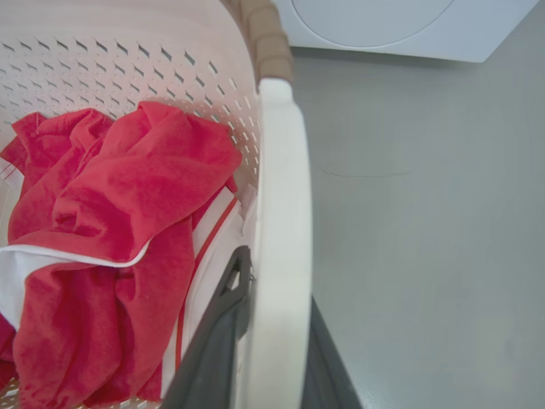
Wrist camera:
Input: Which one is closer to the lens, point 404,213 or point 82,75, in this image?
Output: point 82,75
Input: How far apart, point to point, are point 404,213 and point 470,295, in millimeters?
Output: about 70 mm
Input: How far apart are point 11,155 and point 385,179 in real space, point to point, in millimeters?
Output: about 283 mm
Input: Point 385,179 — depth, in millimeters?
Output: about 206 mm
Input: Please tell me whether point 107,291 or point 432,237 is farther from the camera.
Output: point 432,237
Input: What's the depth of point 11,155 in this frame, in millimeters?
Output: about 196 mm
Input: How far does the camera sit from point 470,295, in millimeters?
Output: about 193 mm
Input: Could you tell me how far apart point 432,237 and point 107,291 really are, in millimeters?
Output: about 208 mm
